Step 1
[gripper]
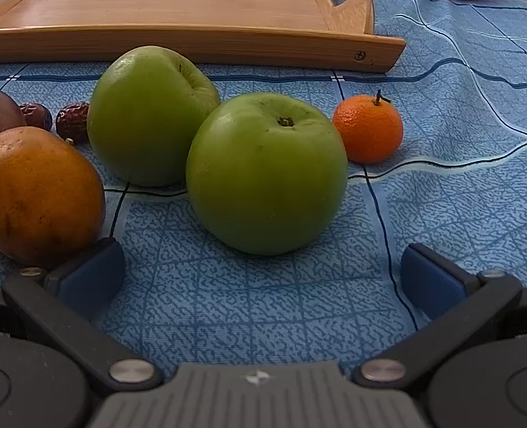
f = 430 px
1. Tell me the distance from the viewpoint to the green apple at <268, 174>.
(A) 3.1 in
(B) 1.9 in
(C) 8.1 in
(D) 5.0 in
(D)
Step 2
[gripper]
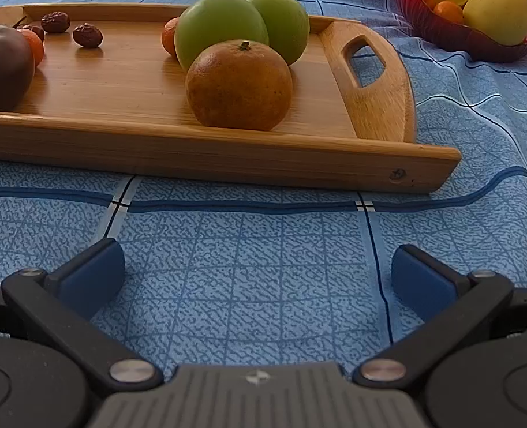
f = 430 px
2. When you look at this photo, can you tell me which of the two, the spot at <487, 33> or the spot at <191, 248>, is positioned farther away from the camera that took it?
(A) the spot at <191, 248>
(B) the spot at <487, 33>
(B)
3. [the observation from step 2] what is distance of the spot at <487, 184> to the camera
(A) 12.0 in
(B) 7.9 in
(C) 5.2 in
(B)
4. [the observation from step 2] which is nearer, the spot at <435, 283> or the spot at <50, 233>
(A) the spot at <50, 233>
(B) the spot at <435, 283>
(B)
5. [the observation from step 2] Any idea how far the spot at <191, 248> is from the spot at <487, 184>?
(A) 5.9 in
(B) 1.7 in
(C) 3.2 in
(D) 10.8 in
(A)
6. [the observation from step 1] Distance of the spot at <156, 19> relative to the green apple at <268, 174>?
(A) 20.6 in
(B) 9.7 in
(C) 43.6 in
(B)
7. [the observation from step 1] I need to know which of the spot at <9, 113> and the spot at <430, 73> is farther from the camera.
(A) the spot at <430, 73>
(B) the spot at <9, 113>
(A)
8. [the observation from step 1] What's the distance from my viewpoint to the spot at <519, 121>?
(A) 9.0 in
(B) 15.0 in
(A)
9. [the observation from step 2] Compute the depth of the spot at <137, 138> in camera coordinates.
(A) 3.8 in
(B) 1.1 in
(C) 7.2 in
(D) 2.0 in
(C)
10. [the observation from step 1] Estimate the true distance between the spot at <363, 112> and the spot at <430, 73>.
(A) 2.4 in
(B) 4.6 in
(B)
